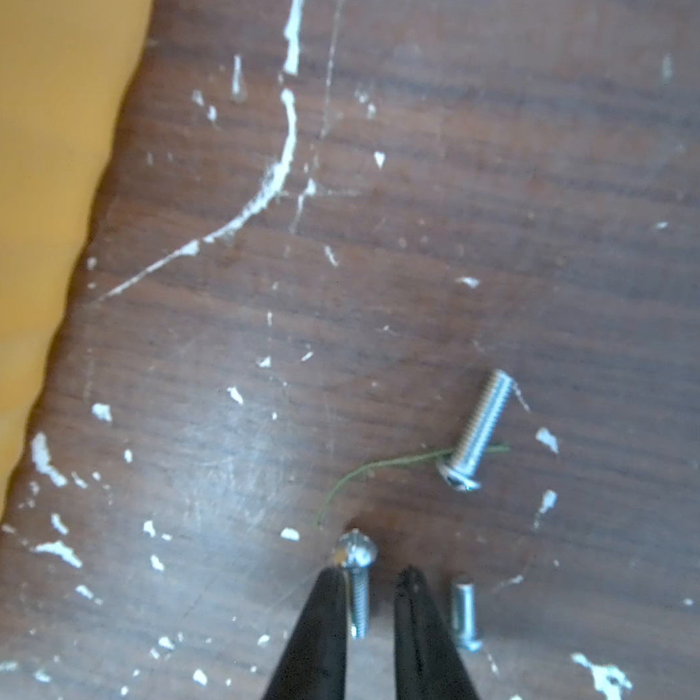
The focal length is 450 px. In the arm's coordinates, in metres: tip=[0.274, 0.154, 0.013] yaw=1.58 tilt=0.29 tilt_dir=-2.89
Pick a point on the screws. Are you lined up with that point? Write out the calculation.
Screws: at (479, 430)
Where the gripper would land: (366, 582)
Gap right in the picture ≈ 0.022 m
Gap up in the picture ≈ 0.036 m
Picture right, in the arm's axes = (cos(yaw), sin(yaw)) = (cos(1.58), sin(1.58)) = (-0.009, 1.000)
Picture up, in the arm's axes = (-sin(yaw), cos(yaw)) = (-1.000, -0.009)
Move = gap right × picture right + gap up × picture up = 0.022 × (-0.009, 1.000) + 0.036 × (-1.000, -0.009) = (-0.036, 0.022) m
Target = tip + move = (0.274, 0.154) + (-0.036, 0.022) = (0.238, 0.176) m
Distance to move = √((-0.036)² + 0.022²) = 0.042 m
Lined up (within 0.02 m)? 0.042 ≥ 0.02, so no
